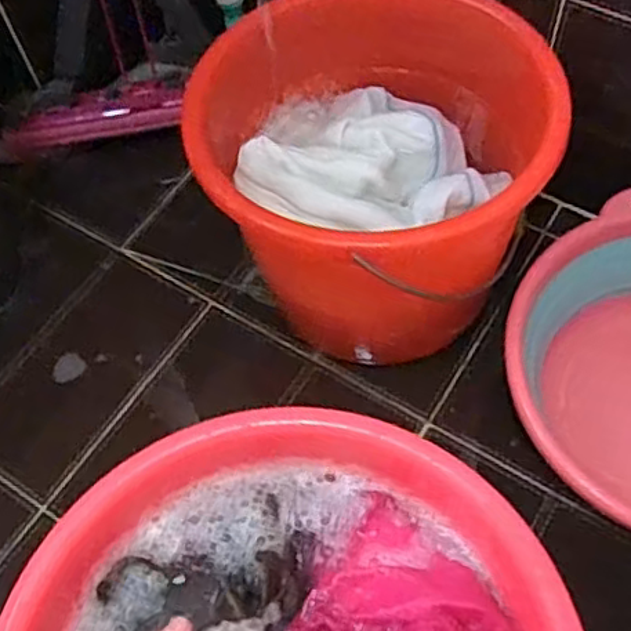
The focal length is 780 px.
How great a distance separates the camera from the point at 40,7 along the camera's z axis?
913 mm

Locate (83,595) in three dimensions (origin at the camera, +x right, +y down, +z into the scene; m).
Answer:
(-0.157, 0.190, 0.537)

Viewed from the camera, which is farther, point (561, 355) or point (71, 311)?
point (71, 311)

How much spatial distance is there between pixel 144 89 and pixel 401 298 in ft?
1.482

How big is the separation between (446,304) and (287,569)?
0.430 meters

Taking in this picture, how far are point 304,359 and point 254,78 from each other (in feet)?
1.070

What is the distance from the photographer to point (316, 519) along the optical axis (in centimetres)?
56.3

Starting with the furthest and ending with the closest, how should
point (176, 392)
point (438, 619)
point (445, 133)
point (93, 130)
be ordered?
point (93, 130) > point (176, 392) > point (445, 133) > point (438, 619)

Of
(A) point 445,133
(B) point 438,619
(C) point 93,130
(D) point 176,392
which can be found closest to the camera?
(B) point 438,619

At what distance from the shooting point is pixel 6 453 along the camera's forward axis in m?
0.948

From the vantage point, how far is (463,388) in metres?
0.879

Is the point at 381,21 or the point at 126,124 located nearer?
the point at 381,21

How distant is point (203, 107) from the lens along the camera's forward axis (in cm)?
72.6

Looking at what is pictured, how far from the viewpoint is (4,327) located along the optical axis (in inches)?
37.47

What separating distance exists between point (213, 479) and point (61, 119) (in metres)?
0.628

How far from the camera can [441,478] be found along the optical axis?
0.523 m

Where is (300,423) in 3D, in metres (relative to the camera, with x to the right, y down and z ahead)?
(-0.010, 0.074, 0.537)

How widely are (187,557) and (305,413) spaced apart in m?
0.133

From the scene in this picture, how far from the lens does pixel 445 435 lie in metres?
0.865

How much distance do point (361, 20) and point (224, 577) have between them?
56.3cm

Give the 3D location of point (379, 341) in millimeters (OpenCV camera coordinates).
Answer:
(74, 30, 910)

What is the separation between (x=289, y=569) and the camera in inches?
21.55
